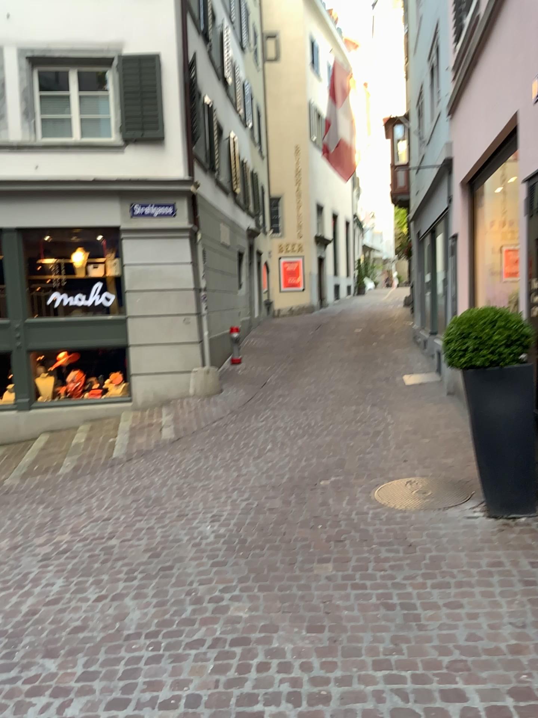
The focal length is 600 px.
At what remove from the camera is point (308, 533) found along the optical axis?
380 cm

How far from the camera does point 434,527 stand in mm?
3691

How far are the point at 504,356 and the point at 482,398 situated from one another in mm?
305

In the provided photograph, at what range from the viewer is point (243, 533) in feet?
12.9

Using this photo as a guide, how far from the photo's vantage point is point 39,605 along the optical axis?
127 inches

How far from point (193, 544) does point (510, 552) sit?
6.22 ft

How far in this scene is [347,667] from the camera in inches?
93.3

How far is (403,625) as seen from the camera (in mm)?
2633

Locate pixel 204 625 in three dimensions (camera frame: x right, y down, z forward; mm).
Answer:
(-297, 1289, 2801)

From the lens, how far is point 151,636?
2.76 metres

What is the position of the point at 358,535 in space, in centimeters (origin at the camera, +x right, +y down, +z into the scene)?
(56, 114, 368)

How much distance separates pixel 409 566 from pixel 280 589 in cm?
71

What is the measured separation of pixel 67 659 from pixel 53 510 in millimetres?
2494

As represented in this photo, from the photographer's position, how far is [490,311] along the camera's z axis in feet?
12.9

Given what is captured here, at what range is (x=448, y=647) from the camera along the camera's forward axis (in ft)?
8.00

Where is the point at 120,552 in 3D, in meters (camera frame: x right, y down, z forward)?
(-0.95, 1.30, 3.85)
